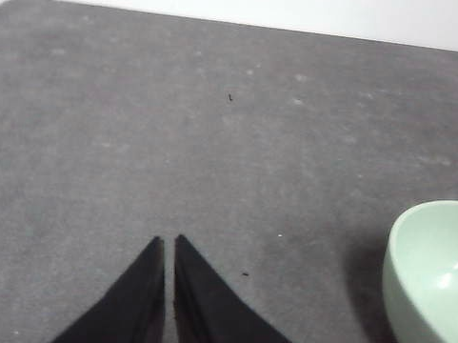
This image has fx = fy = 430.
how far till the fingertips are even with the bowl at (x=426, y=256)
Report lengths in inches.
Around 4.5 inches to go.
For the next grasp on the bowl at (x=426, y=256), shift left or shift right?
Pretty sure it's right.
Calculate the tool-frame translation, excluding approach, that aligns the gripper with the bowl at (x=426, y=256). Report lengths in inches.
You'd move 6.0 inches right and 3.2 inches down.
